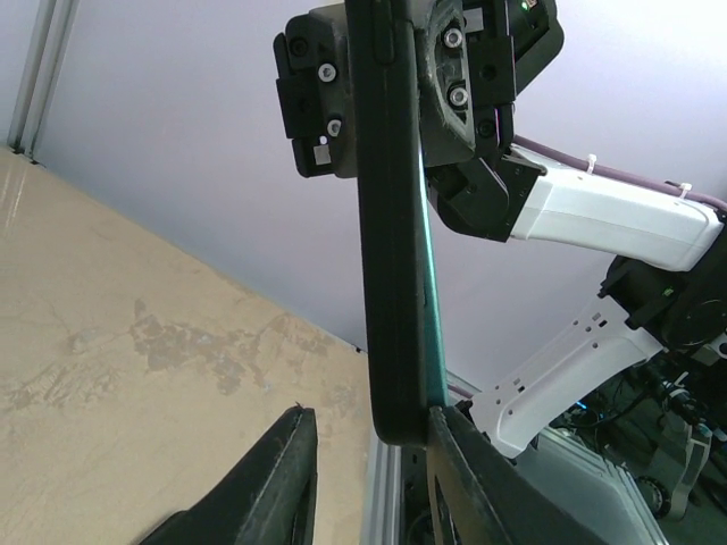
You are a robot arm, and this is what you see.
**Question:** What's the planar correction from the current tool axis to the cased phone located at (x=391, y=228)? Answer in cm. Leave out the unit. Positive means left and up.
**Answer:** -0.4, 4.0

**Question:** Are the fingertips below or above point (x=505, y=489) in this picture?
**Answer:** above

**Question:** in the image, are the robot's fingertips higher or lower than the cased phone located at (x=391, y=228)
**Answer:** lower

